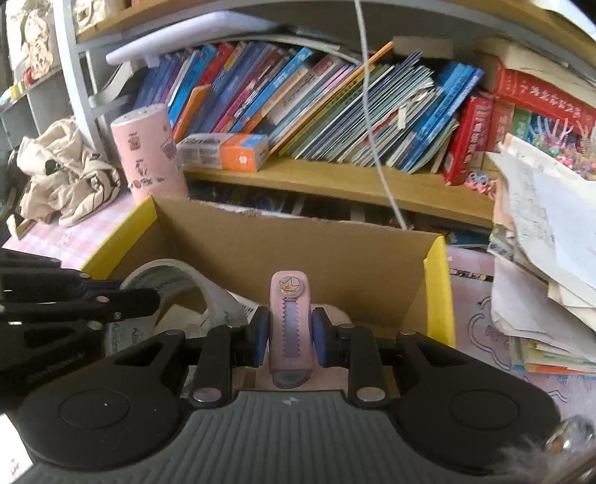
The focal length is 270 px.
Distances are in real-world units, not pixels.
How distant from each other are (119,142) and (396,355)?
1.227ft

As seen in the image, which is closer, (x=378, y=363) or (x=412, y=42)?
(x=378, y=363)

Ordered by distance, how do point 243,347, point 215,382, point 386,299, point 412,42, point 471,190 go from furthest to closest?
1. point 471,190
2. point 412,42
3. point 386,299
4. point 243,347
5. point 215,382

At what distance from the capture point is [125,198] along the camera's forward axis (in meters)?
0.452

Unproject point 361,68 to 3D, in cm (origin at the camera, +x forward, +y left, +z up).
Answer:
(28.2, -9.1, 22.0)

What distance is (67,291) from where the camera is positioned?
0.118 metres

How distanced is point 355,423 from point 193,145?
1.433ft

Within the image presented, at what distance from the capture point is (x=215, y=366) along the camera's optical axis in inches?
2.73

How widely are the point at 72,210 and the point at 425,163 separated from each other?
62.8 cm

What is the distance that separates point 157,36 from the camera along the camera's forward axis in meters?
0.244

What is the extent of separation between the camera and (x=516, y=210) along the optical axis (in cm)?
16.0

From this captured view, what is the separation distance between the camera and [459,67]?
0.848 ft

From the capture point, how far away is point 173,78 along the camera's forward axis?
1.256ft

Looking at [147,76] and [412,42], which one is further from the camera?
[147,76]

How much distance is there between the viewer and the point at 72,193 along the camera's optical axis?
0.396 meters

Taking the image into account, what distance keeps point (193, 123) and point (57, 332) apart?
43.7 centimetres

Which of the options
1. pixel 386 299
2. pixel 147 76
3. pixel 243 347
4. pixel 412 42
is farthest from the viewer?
pixel 147 76

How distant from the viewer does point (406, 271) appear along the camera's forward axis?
191 millimetres

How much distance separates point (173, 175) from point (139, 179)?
0.050 meters

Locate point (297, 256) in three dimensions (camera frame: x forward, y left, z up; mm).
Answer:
(213, -7, -7)

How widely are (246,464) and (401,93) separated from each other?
1.288 feet

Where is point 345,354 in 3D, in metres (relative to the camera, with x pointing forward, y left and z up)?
(0.092, -0.020, -0.038)
